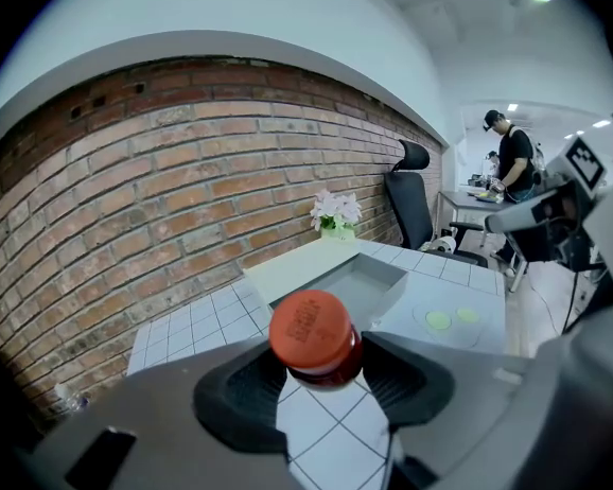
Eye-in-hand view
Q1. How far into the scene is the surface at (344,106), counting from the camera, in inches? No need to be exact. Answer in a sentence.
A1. The estimated depth of the surface at (344,106) from the camera is 24 inches.

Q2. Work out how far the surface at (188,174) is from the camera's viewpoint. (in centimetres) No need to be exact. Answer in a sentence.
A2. The depth of the surface at (188,174) is 36 centimetres.

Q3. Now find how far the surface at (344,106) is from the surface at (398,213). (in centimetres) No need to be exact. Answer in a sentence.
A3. The surface at (398,213) and the surface at (344,106) are 60 centimetres apart.

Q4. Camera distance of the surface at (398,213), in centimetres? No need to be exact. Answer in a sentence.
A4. The distance between the lens and the surface at (398,213) is 78 centimetres.

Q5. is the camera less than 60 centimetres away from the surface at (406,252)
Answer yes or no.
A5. yes

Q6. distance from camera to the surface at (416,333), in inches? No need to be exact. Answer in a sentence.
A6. The surface at (416,333) appears at a camera distance of 8 inches.

